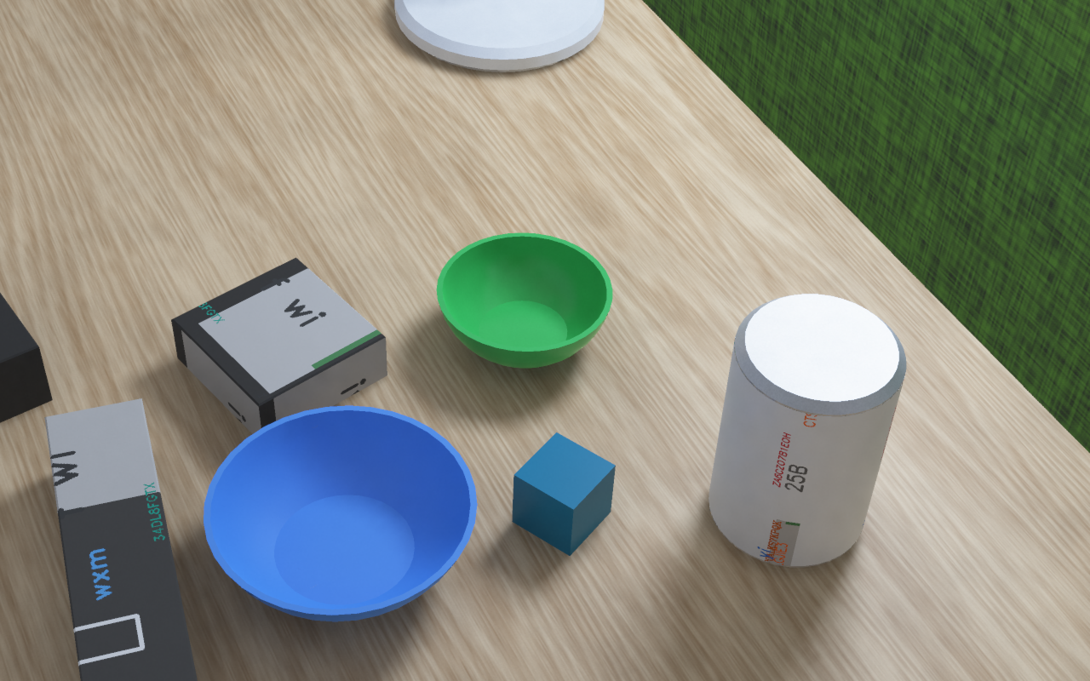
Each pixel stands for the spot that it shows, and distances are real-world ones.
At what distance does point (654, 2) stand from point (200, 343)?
0.760 m

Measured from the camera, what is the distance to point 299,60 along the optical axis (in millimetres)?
1020

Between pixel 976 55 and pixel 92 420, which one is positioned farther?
pixel 976 55

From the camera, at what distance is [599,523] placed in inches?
29.78

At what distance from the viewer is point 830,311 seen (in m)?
0.707

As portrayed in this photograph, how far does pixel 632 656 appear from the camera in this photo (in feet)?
2.313

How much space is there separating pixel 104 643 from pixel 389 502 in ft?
0.506

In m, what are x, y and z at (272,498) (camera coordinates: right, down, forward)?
(-0.126, 0.073, 0.747)

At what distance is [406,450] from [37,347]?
0.186 meters

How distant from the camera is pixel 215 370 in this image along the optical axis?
78.9cm

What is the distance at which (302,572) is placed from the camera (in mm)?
726

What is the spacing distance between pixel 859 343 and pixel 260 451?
27.6 cm

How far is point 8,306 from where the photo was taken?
79.3 centimetres

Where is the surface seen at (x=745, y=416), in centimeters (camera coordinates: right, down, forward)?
(8.6, 3.3, 69.4)

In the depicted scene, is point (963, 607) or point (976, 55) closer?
point (963, 607)

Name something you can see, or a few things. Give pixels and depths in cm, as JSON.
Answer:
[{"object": "bowl", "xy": [340, 512], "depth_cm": 75.2}, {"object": "can", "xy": [804, 428], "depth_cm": 67.5}]

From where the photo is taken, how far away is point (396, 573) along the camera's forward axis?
72.8cm

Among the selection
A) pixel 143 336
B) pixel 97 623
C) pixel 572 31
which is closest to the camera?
pixel 97 623
